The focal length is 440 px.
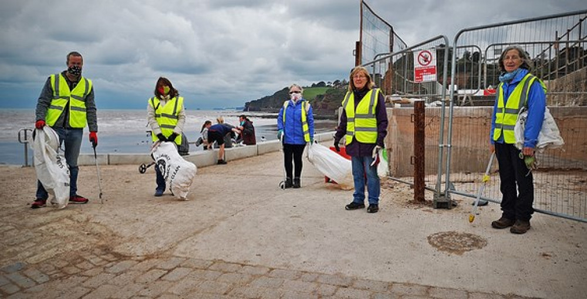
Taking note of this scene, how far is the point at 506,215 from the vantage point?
4.52 metres

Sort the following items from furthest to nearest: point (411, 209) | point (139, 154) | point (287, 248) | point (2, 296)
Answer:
point (139, 154) → point (411, 209) → point (287, 248) → point (2, 296)

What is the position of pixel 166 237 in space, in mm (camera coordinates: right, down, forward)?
(-1303, 900, 4531)

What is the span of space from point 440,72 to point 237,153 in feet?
20.5

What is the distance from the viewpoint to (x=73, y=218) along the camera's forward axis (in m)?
5.14

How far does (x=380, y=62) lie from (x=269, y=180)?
2.99m

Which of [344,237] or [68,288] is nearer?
[68,288]

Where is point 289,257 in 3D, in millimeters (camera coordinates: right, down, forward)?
(-38, 946, 3859)

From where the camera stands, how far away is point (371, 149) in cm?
541

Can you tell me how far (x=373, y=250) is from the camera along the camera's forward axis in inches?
156

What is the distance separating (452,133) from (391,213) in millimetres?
2769

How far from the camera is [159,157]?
6449 mm

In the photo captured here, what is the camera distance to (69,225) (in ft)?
16.1

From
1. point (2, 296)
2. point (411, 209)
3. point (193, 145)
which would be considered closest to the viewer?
point (2, 296)

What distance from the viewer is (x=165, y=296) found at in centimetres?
317

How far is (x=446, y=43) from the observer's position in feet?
17.8

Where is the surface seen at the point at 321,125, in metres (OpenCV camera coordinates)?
(2.52, -2.10, 39.12)

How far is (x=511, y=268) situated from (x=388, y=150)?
14.7ft

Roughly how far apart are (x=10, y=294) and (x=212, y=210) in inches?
101

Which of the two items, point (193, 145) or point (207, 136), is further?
point (193, 145)

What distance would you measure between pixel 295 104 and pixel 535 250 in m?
4.30

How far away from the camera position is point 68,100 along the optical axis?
5.83m

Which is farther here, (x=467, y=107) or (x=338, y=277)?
(x=467, y=107)
